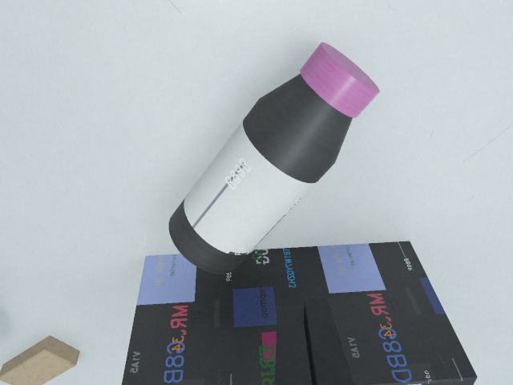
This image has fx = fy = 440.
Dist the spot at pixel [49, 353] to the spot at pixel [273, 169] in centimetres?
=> Approximately 21.5 cm
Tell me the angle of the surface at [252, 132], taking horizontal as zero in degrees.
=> Approximately 64°
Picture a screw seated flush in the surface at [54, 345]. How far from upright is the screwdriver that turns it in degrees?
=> Approximately 90°
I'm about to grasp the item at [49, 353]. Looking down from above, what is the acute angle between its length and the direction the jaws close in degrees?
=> Approximately 35°
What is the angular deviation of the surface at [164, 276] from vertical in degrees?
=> Approximately 0°
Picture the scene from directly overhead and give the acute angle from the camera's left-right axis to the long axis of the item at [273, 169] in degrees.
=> Approximately 55°
